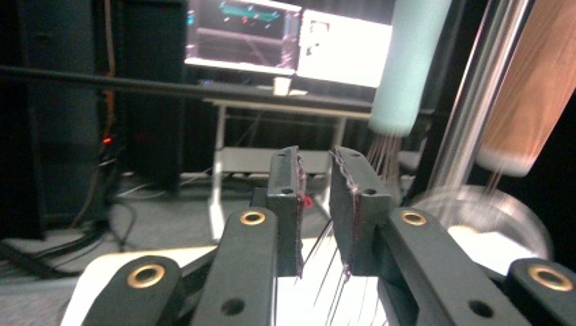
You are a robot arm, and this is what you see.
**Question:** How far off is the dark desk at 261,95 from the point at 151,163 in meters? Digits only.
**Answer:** 1.00

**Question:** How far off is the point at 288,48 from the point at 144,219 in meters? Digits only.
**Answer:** 1.21

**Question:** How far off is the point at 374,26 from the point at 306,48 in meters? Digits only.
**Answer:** 0.42

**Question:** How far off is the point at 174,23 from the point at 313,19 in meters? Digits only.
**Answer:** 0.70

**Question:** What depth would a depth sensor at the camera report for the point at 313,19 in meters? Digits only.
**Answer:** 1.56

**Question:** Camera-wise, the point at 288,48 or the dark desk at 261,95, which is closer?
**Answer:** dark desk at 261,95

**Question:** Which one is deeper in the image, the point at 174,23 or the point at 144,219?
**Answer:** point at 144,219

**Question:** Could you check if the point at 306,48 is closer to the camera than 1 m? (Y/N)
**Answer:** N.

